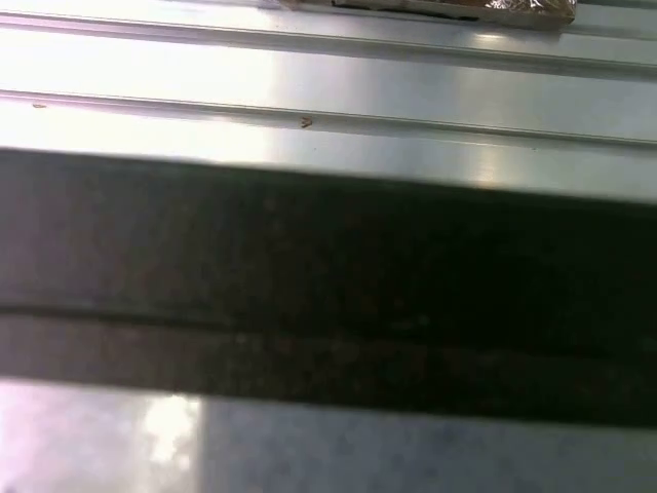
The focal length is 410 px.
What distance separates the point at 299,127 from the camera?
20.2cm

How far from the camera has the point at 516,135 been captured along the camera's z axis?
0.657ft

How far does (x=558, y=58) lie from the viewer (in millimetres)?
202

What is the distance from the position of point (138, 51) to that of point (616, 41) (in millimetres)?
243

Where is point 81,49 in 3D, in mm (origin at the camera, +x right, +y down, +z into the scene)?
(-123, -101, 203)

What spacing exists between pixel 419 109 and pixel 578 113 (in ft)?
0.263

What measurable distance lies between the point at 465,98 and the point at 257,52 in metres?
0.107

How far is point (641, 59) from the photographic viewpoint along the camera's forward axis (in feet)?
0.668

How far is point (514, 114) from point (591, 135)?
39 millimetres

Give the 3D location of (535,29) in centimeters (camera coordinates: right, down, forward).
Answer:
(10.6, -11.2, 20.4)

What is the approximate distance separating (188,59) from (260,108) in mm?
45

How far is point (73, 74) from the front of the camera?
0.660 feet

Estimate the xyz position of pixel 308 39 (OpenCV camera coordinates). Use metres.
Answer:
(-0.009, -0.106, 0.204)

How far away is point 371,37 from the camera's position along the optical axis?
203 millimetres

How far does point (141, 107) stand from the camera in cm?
20.1

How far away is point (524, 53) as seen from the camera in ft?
0.666

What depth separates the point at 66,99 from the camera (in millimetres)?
201

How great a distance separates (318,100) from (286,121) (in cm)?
1.9
